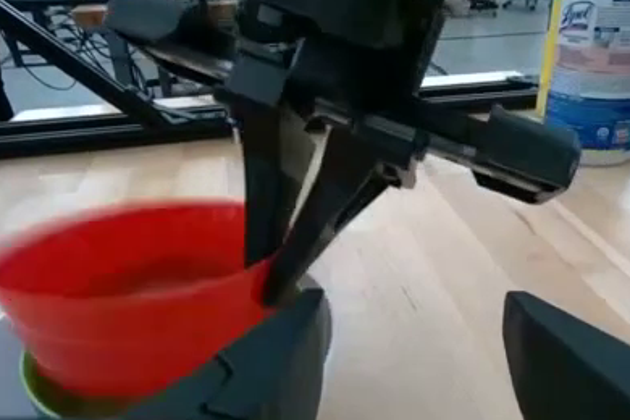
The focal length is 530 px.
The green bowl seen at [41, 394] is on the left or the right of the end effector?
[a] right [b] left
b
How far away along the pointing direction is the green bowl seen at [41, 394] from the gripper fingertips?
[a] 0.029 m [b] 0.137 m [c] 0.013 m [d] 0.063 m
d
